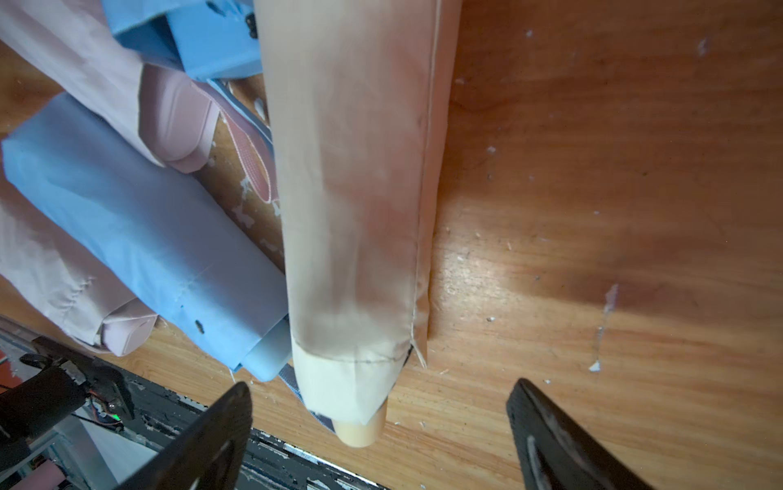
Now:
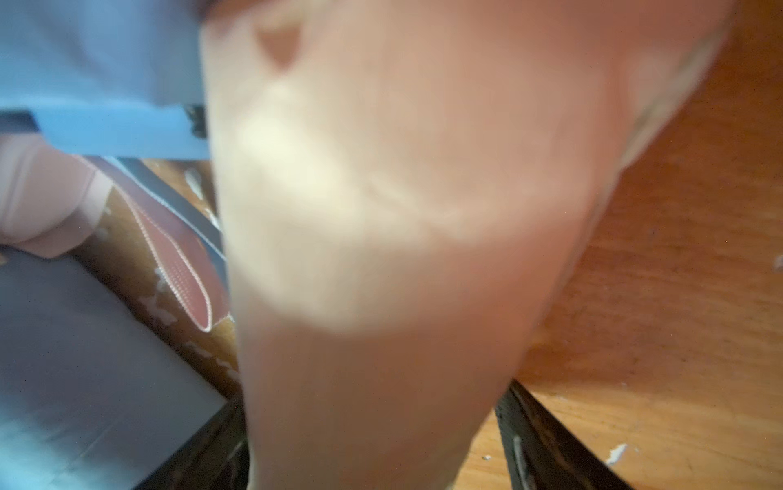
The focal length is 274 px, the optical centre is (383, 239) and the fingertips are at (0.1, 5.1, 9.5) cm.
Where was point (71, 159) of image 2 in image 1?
[198, 94]
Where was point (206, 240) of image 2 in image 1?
[266, 139]
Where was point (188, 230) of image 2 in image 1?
[255, 130]
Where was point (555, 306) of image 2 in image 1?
[514, 143]
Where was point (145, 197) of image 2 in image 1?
[232, 111]
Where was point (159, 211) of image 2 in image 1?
[240, 119]
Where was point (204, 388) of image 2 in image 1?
[275, 270]
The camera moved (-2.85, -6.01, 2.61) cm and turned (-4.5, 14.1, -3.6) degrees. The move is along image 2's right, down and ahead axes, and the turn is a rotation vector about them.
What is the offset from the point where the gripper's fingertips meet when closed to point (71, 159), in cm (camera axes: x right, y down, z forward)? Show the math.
In image 1: (198, 94)
Lens distortion: small, but non-square pixels can throw off triangulation
Depth ≈ 7.9 cm
Right of the camera ≈ -9.0 cm
Down from the camera ≈ -2.1 cm
From the fingertips = (right, down, depth) − fingertips = (-9.0, -2.1, 7.9) − (0.1, 5.1, 9.5) = (-9.1, -7.2, -1.6) cm
Between the fingers? no
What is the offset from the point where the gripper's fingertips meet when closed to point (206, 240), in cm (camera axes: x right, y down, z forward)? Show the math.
In image 1: (266, 139)
Lens distortion: small
With the camera's turn undone = (266, 139) rotated by (4.5, -14.1, 3.6) degrees = (177, 85)
Disparity in y = 85 − 240 = -155 px
Pixels from centre = 85 − 239 = -154 px
Depth = (focal length × move down − pixels from centre × move ahead) ÷ disparity = (274 × (-6.01) − (-154) × 2.61) ÷ (-155) = (-1646.74 − (-401.94)) ÷ (-155) = -1244.8 ÷ (-155) = 8.0 cm
Right of the camera = (x − centre x) × depth ÷ focal length = (206 − 383) × 8.0 ÷ 274 = -5.2 cm
Down from the camera = (y − centre y) × depth ÷ focal length = (240 − 239) × 8.0 ÷ 274 = 0.0 cm
From the fingertips = (right, down, depth) − fingertips = (-5.2, 0.0, 8.0) − (0.1, 5.1, 9.5) = (-5.3, -5.1, -1.5) cm
Between the fingers? no
